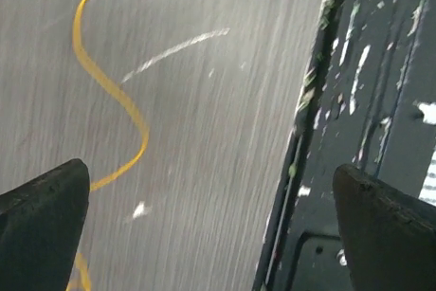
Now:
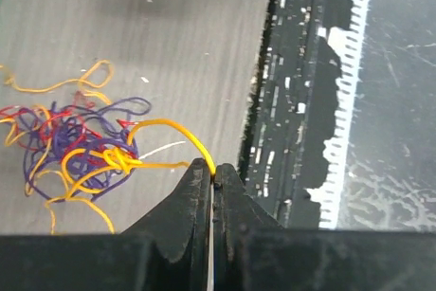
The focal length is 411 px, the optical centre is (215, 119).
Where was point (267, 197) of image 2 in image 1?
[353, 115]
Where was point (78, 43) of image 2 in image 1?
out of view
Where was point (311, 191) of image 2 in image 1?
[425, 108]
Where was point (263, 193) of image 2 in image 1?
[347, 109]
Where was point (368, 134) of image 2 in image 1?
out of view
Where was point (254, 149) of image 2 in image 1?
[338, 43]
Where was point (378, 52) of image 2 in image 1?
out of view
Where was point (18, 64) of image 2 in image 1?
out of view
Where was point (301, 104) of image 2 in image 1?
out of view
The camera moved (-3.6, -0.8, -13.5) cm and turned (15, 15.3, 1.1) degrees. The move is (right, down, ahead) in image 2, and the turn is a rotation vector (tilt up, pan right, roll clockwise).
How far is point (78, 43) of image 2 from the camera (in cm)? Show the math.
In image 1: out of view, so can't triangulate
Depth ≈ 37.8 cm
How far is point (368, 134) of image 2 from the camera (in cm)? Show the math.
In image 1: out of view, so can't triangulate
Depth ≈ 50.6 cm
